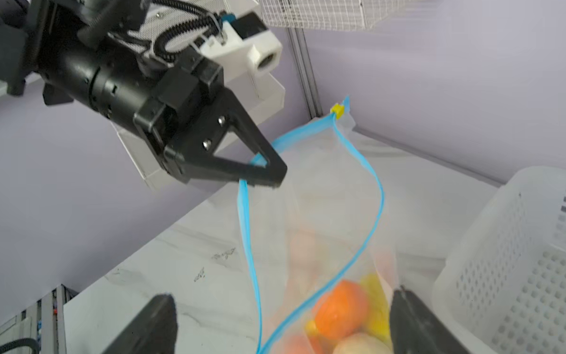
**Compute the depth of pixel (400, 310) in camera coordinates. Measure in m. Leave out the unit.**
0.094

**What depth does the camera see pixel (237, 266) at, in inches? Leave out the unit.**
24.1

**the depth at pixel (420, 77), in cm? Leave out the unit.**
59.4

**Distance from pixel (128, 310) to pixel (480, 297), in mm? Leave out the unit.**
562

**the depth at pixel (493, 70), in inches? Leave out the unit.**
18.9

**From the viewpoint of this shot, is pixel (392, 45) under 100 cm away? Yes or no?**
Yes

